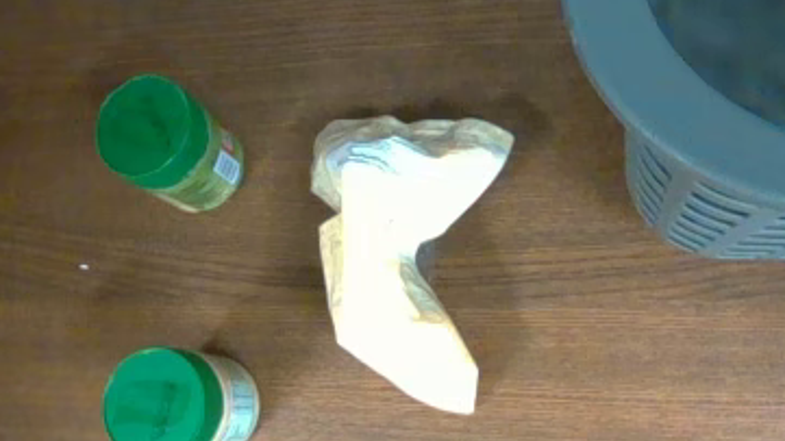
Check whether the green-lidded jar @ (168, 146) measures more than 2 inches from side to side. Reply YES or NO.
YES.
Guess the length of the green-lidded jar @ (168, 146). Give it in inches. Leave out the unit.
3.9
